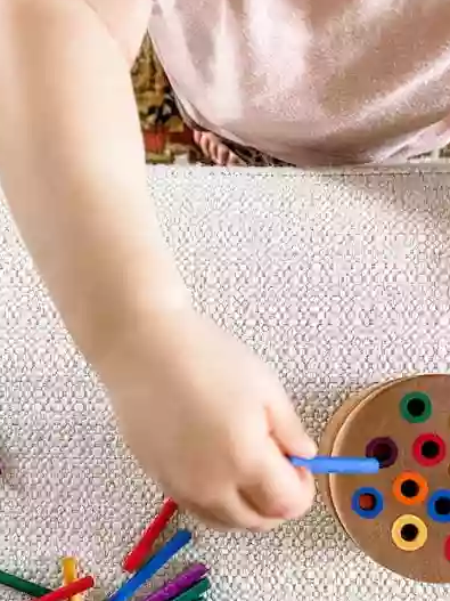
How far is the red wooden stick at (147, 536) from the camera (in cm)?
45.2
